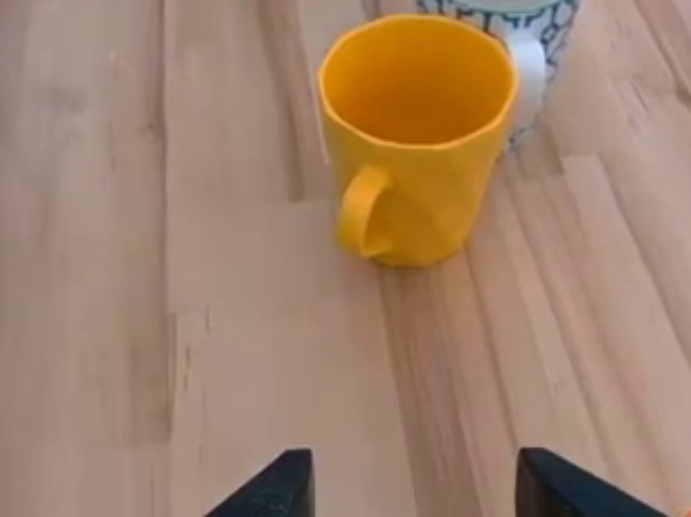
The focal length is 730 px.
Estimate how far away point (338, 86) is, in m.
0.341
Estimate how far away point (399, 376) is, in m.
0.366
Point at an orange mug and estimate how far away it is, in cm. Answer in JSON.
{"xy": [415, 109], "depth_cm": 37.6}
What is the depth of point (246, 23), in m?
0.502
